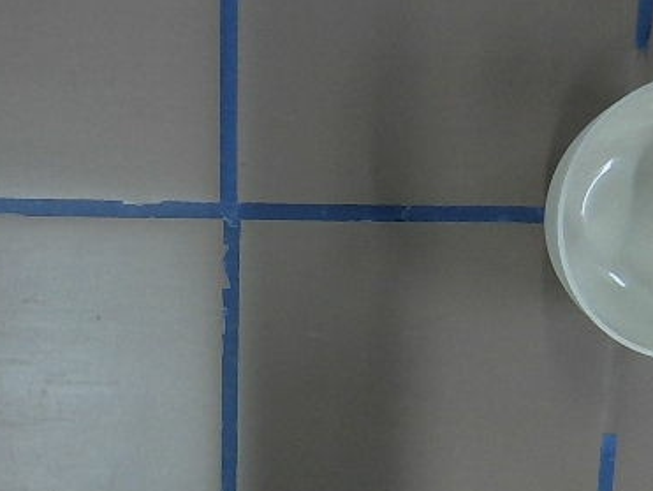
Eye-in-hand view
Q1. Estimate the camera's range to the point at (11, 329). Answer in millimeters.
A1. 468

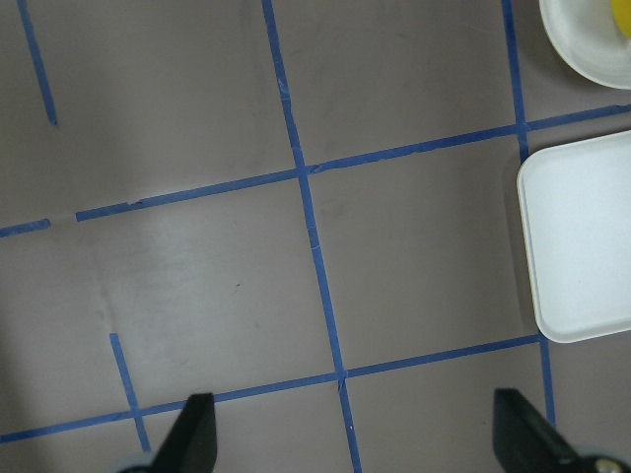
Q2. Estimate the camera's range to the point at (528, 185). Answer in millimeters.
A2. 494

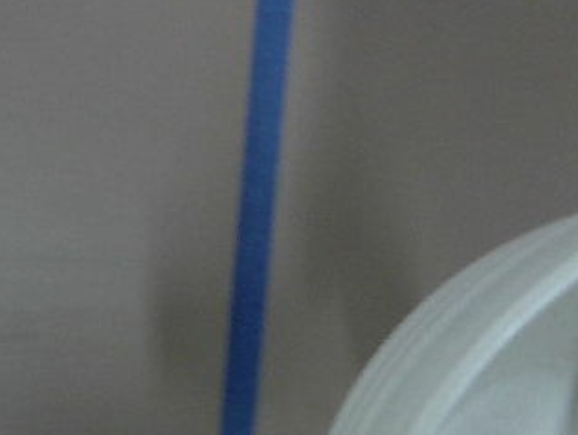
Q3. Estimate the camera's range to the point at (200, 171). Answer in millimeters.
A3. 215

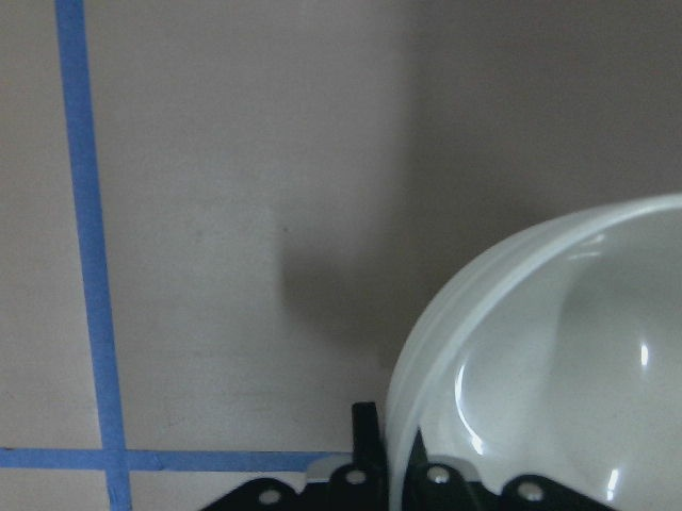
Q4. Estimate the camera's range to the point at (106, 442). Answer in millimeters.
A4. 208

